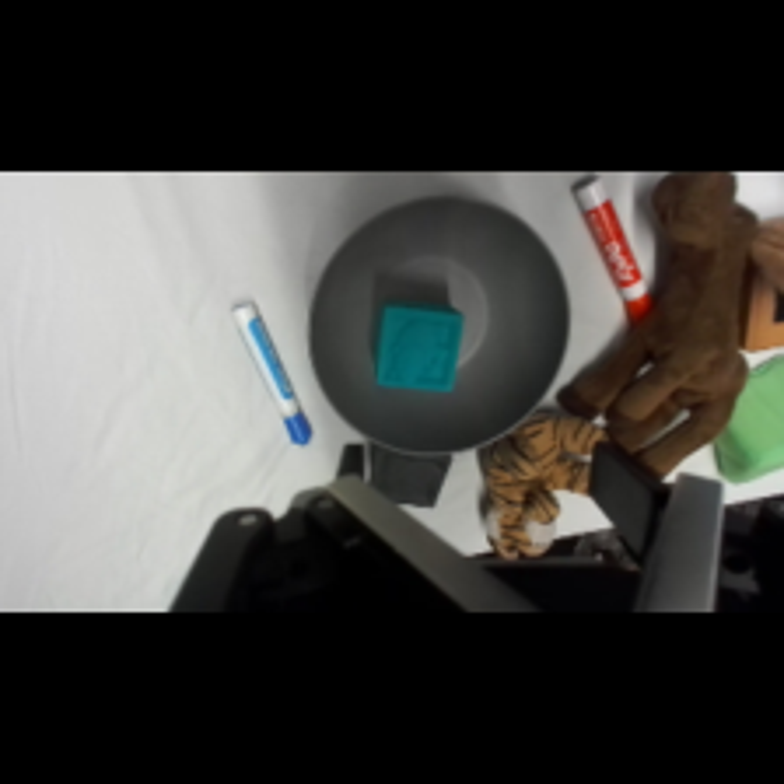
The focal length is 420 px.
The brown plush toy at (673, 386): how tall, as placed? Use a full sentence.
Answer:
In this pose, the height of the brown plush toy at (673, 386) is 6 cm.
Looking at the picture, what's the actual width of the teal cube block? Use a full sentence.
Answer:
The true width of the teal cube block is 5 cm.
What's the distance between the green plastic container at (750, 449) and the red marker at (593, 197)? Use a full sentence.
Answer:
The distance separating the green plastic container at (750, 449) and the red marker at (593, 197) is roughly 25 cm.
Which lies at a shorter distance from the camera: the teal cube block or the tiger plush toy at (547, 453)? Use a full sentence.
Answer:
Comparing how far the teal cube block and the tiger plush toy at (547, 453) are from the camera, the nearer is the teal cube block.
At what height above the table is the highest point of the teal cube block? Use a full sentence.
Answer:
Measured up from the table, the highest point of the teal cube block is at 5 cm.
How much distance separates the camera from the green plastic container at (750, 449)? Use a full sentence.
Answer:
The distance between the lens and the green plastic container at (750, 449) is 35 cm.
